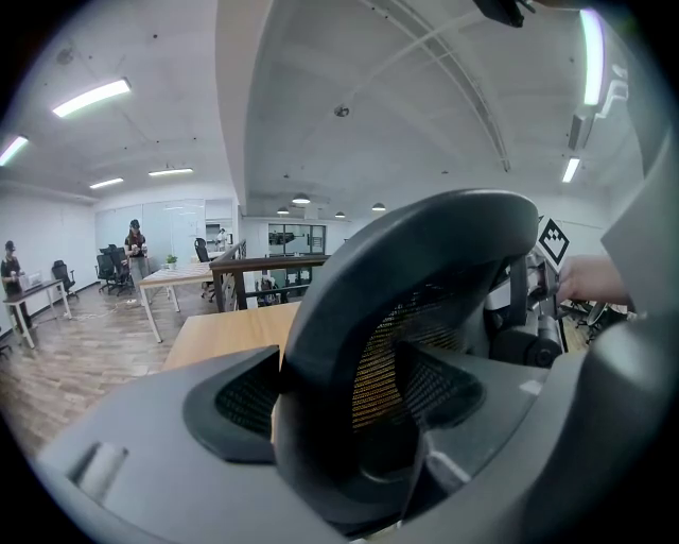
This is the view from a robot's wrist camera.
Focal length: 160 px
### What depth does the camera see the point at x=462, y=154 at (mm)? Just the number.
2931

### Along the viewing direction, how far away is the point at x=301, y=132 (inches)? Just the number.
109.1

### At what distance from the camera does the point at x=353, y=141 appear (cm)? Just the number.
320.3

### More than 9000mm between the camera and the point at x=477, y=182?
Nope

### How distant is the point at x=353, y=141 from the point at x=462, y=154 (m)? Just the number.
2.781

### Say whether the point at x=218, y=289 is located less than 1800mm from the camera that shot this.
Yep

